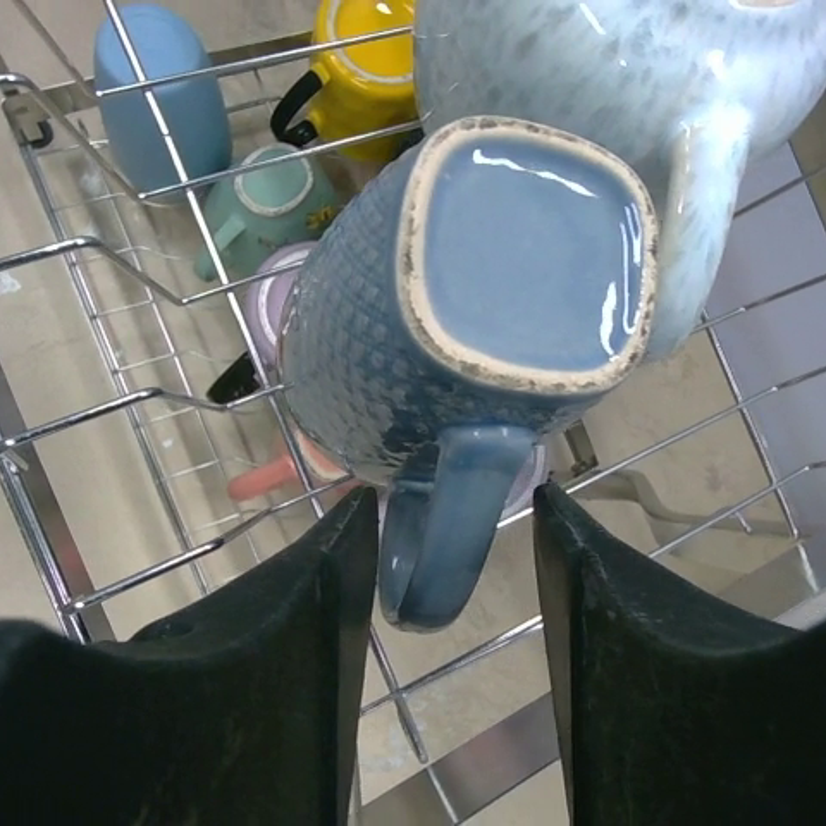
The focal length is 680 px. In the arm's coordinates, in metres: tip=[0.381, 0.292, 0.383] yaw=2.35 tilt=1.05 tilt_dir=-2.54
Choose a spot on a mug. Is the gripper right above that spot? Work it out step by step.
Mug: pixel (472, 305)
Spot straight below the gripper: (453, 493)
Gap right in the image ≈ -0.014 m (measured in the arm's xy plane; from this camera angle, the point appears right of the landing spot)
Gap up in the image ≈ 0.026 m
Image right, in the arm's axes = (cos(yaw), sin(yaw)) = (cos(2.35), sin(2.35)) = (-0.703, 0.711)
Image up, in the arm's axes = (-sin(yaw), cos(yaw)) = (-0.711, -0.703)
Move = gap right × image right + gap up × image up = -0.014 × (-0.703, 0.711) + 0.026 × (-0.711, -0.703) = (-0.009, -0.028) m
Target = tip + move = (0.381, 0.292) + (-0.009, -0.028) = (0.372, 0.264) m
Distance to move = √((-0.009)² + (-0.028)²) = 0.029 m
Lined up (within 0.02 m)? 0.029 ≥ 0.02, so no
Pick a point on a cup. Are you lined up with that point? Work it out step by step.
Cup: pixel (357, 86)
Spot straight below the gripper: (453, 493)
Gap right in the image ≈ 0.010 m (measured in the arm's xy plane; from this camera angle, the point appears left of the landing spot)
Gap up in the image ≈ 0.252 m
Image right, in the arm's axes = (cos(yaw), sin(yaw)) = (cos(2.35), sin(2.35)) = (-0.703, 0.711)
Image up, in the arm's axes = (-sin(yaw), cos(yaw)) = (-0.711, -0.703)
Move = gap right × image right + gap up × image up = 0.010 × (-0.703, 0.711) + 0.252 × (-0.711, -0.703) = (-0.186, -0.170) m
Target = tip + move = (0.381, 0.292) + (-0.186, -0.170) = (0.195, 0.122) m
Distance to move = √((-0.186)² + (-0.170)²) = 0.252 m
Lined up (within 0.02 m)? 0.252 ≥ 0.02, so no
